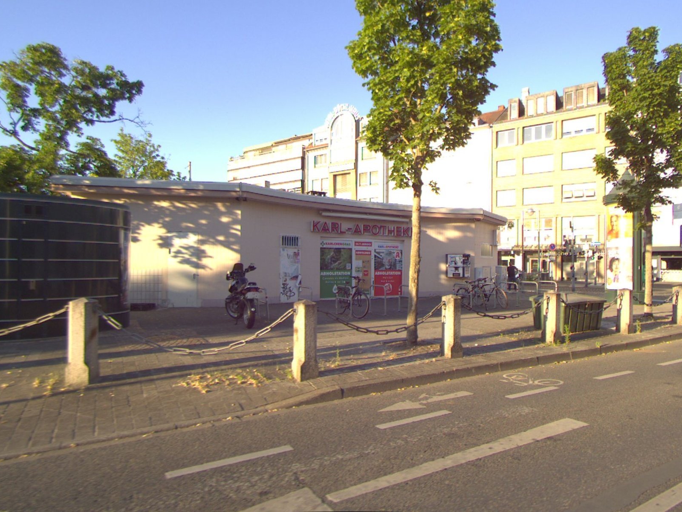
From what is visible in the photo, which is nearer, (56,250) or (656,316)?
(56,250)

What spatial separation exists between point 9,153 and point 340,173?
4273 centimetres

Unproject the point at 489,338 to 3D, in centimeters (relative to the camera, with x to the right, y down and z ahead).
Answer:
(304, 161, 850)

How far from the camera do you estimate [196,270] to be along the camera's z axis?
14.2 meters

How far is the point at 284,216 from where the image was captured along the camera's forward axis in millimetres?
15948

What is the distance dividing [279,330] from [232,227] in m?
6.50

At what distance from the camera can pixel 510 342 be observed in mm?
8032

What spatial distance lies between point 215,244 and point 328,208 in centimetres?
484

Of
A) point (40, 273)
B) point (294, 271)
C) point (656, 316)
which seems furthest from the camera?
point (294, 271)

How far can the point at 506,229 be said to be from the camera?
4514 cm

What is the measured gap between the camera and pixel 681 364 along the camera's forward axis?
6635mm

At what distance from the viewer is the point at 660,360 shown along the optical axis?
7.07 meters

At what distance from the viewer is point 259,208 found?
49.7 ft

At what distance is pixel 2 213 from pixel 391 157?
288 inches

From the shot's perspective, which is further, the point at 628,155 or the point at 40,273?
the point at 628,155

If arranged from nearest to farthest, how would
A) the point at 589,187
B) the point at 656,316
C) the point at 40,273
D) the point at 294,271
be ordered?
the point at 40,273, the point at 656,316, the point at 294,271, the point at 589,187

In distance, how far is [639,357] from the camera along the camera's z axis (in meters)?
7.30

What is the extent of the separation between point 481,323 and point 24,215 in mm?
10028

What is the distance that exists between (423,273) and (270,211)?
790 centimetres

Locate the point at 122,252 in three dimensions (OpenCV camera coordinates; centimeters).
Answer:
(-500, -7, 977)

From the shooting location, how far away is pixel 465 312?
1204cm

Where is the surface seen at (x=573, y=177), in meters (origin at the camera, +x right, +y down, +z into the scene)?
(23.16, -7.53, 41.16)

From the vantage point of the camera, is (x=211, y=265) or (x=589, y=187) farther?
(x=589, y=187)
